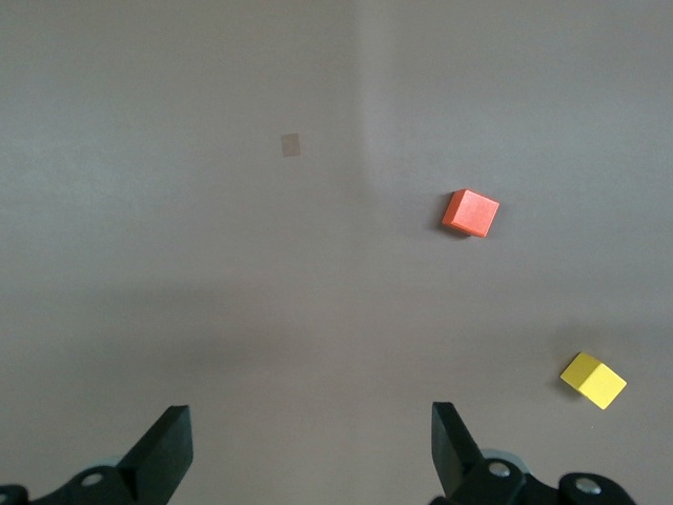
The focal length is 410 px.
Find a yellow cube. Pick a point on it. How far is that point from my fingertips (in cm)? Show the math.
Where the fingertips would meet: at (314, 411), depth ≈ 16.4 cm
Yellow cube: at (590, 376), depth ≈ 55.9 cm
Forward = object depth − fingertip depth = 55.9 − 16.4 = 39.5 cm
Right of the fingertips ≈ 35.7 cm
Down from the fingertips ≈ 10.2 cm
Straight-line distance = √(forward² + right² + down²) = √(39.5² + 35.7² + 10.2²) = 54.2 cm
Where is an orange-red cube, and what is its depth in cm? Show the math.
Pixel: (470, 213)
Opposite edges: (449, 203), (491, 221)
Apparent size = √((491 − 449)² + (221 − 203)²) = 46 px
Physical size ≈ 5.8 cm
Depth = focal length × physical size ÷ apparent size = 410 × 5.8 ÷ 46 = 51.7 cm
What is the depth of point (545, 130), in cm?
56.1
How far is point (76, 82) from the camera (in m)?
0.535
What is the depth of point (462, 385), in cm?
59.7
